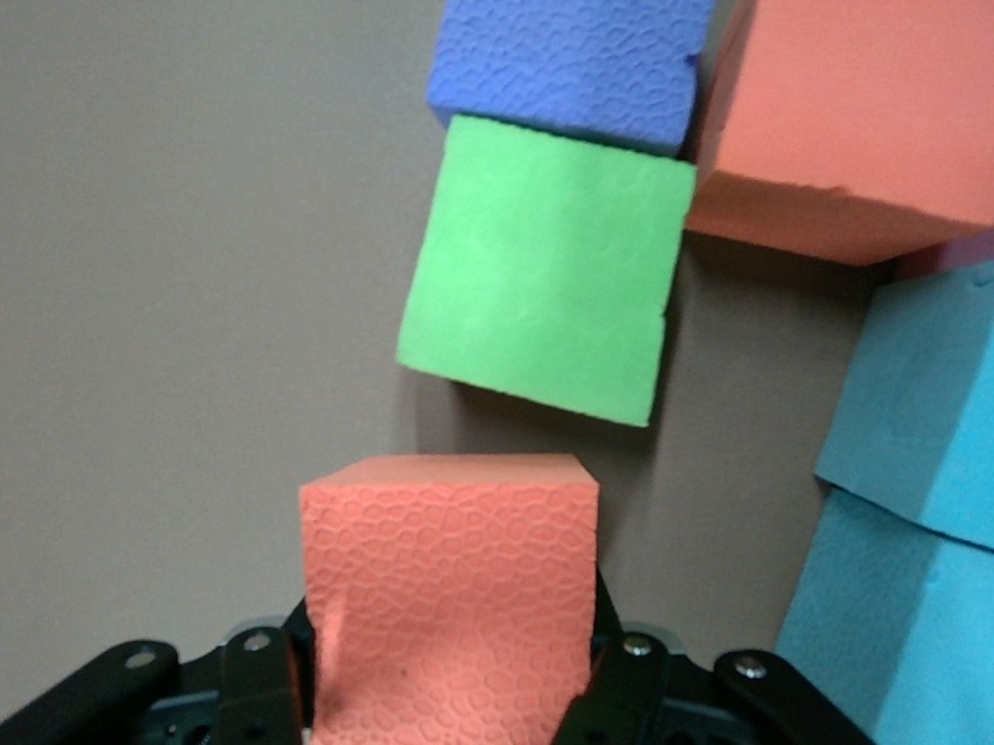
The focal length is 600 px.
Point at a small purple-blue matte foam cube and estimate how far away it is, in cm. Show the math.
Location: (598, 70)
Opposite edges: (437, 43), (694, 78)
Apparent size = sqrt((694 - 437)^2 + (78 - 43)^2) = 259 px
Real size ≈ 5.8 cm
Distance from the camera = focal length * real size / apparent size = 600 * 5.8 / 259 = 13.4 cm
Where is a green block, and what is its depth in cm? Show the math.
Location: (544, 278)
Opposite edges: (520, 395), (576, 142)
Apparent size = sqrt((576 - 520)^2 + (395 - 142)^2) = 259 px
Real size ≈ 5.8 cm
Distance from the camera = focal length * real size / apparent size = 600 * 5.8 / 259 = 13.4 cm
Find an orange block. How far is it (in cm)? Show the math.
Location: (451, 562)
Opposite edges: (308, 599), (594, 599)
Apparent size = 594 - 308 = 286 px
Real size ≈ 5.8 cm
Distance from the camera = focal length * real size / apparent size = 600 * 5.8 / 286 = 12.2 cm
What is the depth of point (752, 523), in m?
0.189
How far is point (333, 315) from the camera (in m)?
0.202
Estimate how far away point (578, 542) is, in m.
0.121
